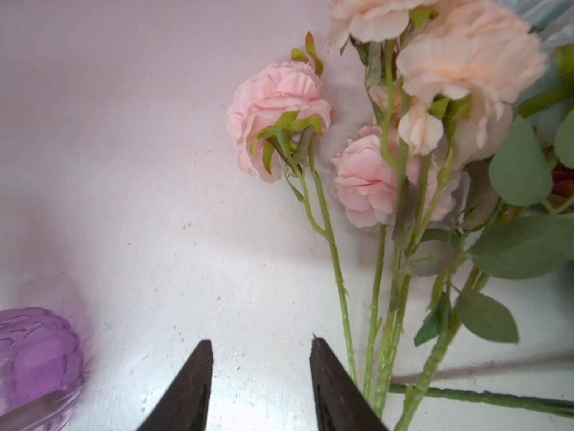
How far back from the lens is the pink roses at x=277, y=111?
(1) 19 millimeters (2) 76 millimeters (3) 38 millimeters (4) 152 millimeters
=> 4
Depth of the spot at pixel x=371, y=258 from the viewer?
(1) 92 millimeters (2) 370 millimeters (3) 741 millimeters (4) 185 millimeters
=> 4
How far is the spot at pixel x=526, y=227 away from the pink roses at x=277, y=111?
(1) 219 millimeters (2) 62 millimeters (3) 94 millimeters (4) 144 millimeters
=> 4
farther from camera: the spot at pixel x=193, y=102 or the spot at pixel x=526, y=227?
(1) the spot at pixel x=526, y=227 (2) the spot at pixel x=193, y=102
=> 2
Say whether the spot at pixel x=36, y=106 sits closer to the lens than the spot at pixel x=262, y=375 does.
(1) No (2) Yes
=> 1
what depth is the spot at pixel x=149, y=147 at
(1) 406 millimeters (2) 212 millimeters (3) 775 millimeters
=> 2
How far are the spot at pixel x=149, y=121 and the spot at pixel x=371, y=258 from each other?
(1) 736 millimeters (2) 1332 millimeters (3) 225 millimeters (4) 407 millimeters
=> 3
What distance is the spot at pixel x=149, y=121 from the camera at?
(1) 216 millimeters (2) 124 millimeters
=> 1
